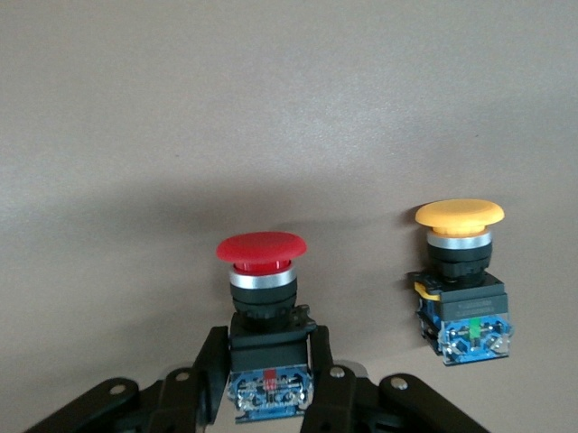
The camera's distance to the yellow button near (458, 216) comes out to 15.7 centimeters.
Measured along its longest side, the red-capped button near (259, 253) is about 3.7 centimeters.
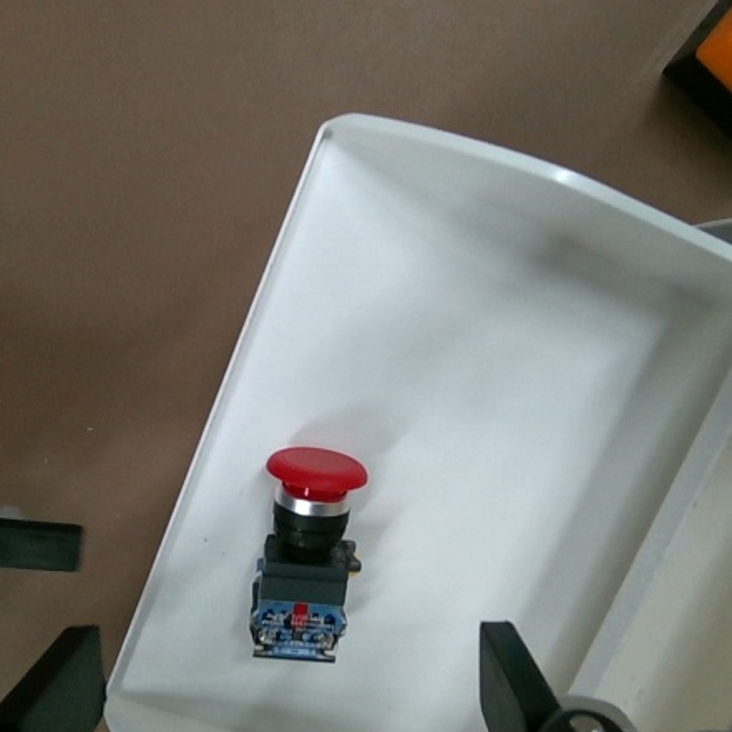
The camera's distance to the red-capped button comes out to 23.6 centimeters.
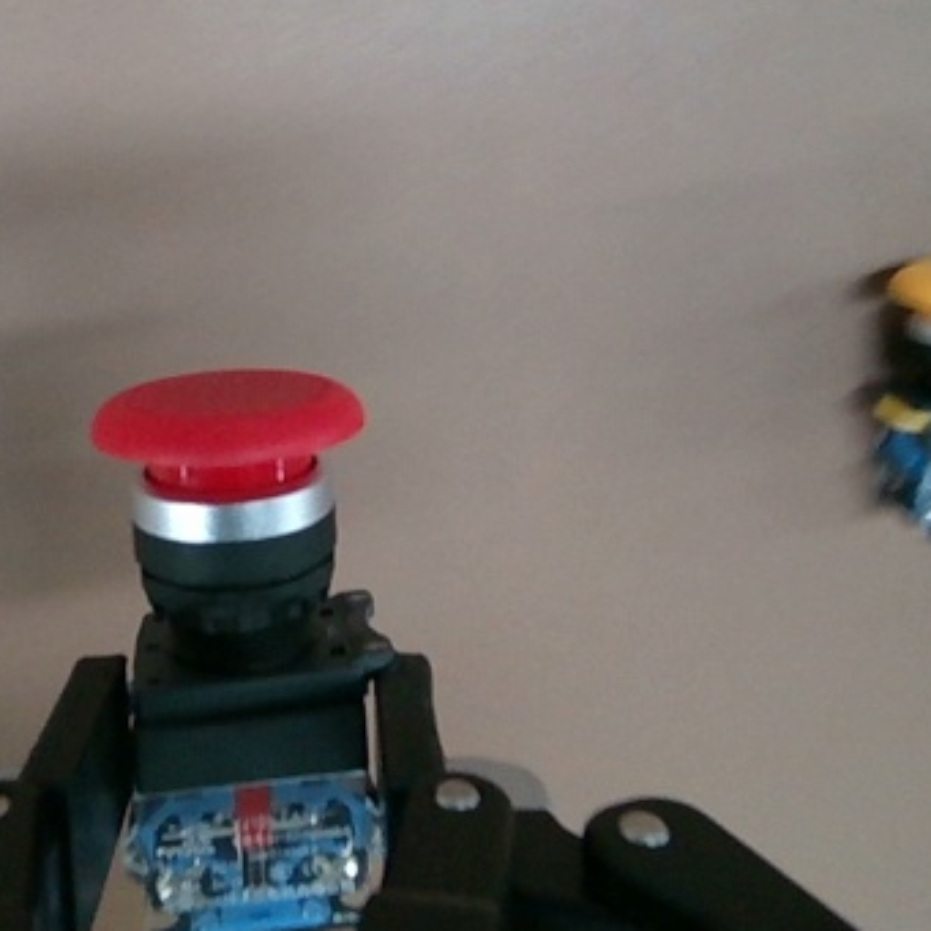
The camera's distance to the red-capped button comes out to 14.4 centimeters.
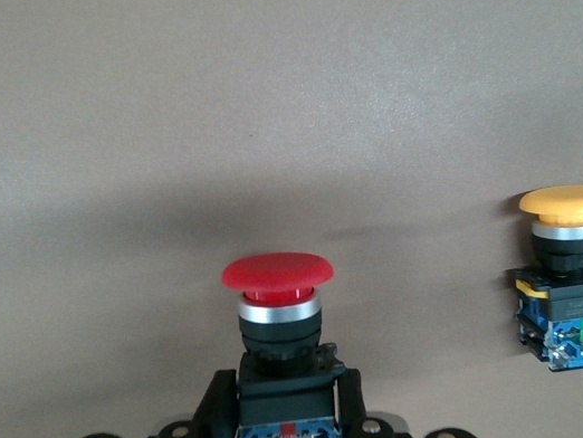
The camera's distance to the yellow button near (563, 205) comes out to 17.4 centimeters.
